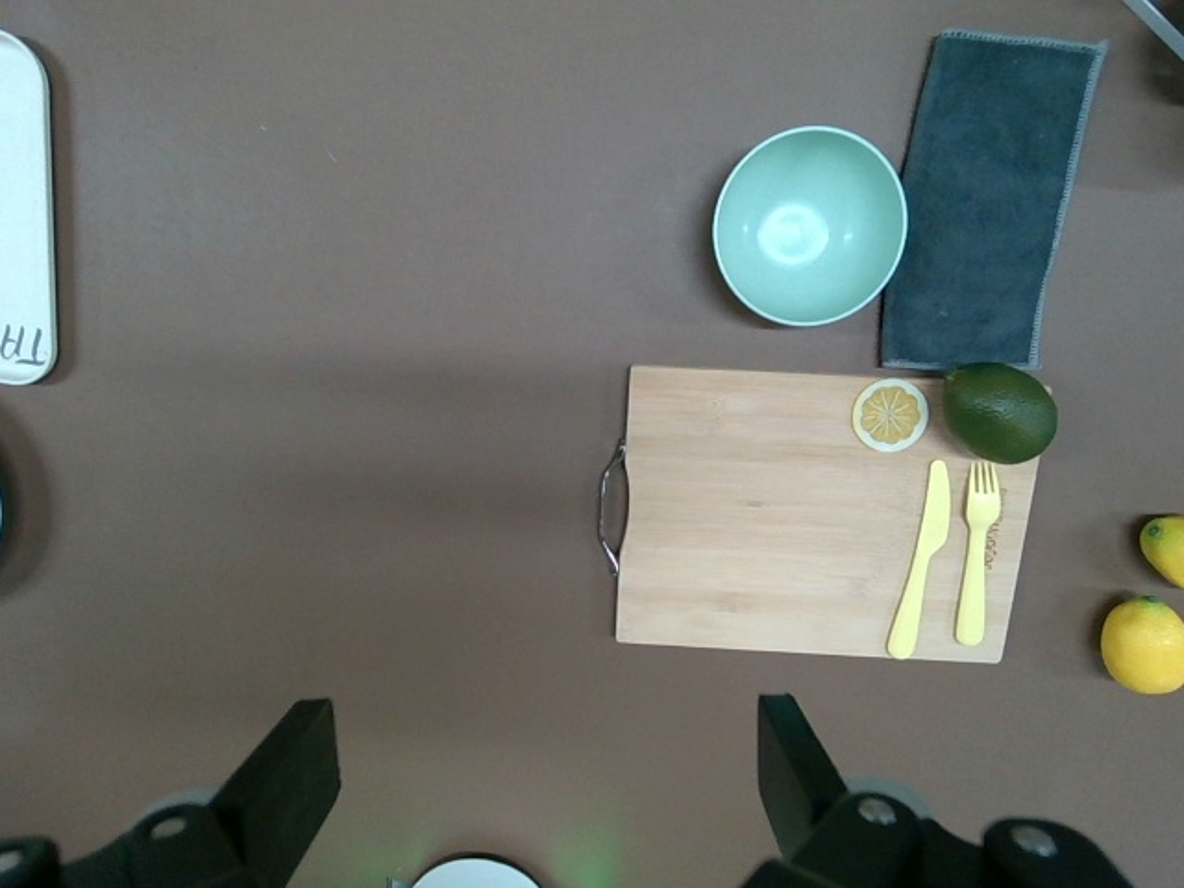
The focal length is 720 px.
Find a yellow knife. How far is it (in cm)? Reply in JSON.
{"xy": [935, 518], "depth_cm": 57.7}
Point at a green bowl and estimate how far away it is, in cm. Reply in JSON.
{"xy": [811, 211], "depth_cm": 53.3}
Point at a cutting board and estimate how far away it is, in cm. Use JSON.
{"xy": [770, 537], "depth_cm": 58.7}
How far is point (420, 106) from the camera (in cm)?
53.5
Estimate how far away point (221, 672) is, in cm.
64.2
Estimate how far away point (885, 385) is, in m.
0.56
